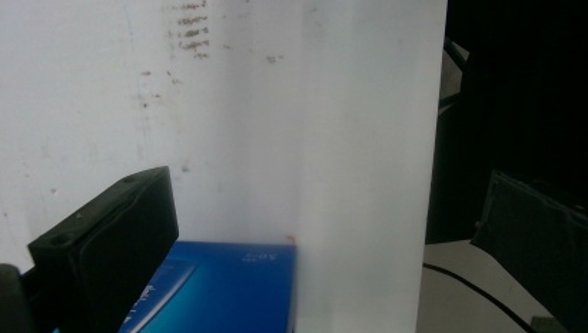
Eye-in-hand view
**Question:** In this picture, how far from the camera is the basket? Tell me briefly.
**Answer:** I can't spot any basket.

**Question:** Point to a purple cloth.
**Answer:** This image doesn't seem to have a purple cloth in it.

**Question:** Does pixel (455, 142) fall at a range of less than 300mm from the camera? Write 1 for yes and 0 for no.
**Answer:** 0

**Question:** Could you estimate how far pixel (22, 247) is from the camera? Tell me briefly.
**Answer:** Close to 364mm.

